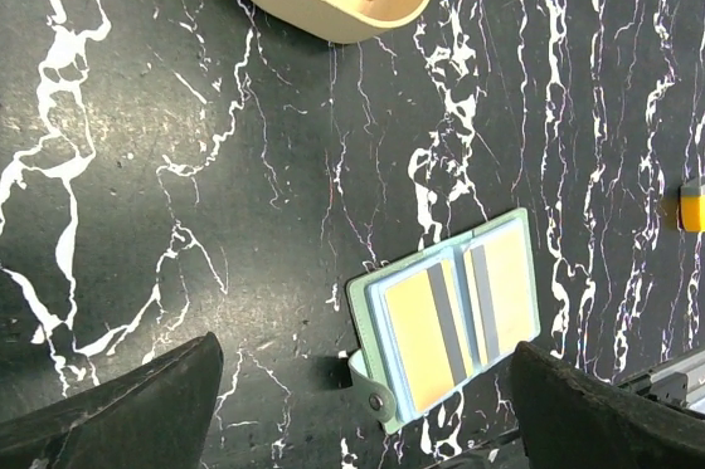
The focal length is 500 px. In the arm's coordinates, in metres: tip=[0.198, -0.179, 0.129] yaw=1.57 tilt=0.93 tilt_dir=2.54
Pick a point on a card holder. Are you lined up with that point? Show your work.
Card holder: at (443, 313)
Spot straight below the gripper: (223, 296)
Error right in the picture ≈ 0.139 m
Error up in the picture ≈ -0.023 m
Picture right, in the arm's axes = (cos(yaw), sin(yaw)) = (cos(1.57), sin(1.57)) = (0.001, 1.000)
Picture up, in the arm's axes = (-sin(yaw), cos(yaw)) = (-1.000, 0.001)
Move = error right * picture right + error up * picture up = 0.139 * (0.001, 1.000) + (-0.023) * (-1.000, 0.001) = (0.023, 0.139) m
Goal = tip + move = (0.198, -0.179) + (0.023, 0.139) = (0.221, -0.040) m
Distance to move = sqrt(0.023^2 + 0.139^2) = 0.141 m
Lined up (within 0.02 m)? 0.141 >= 0.02, so no
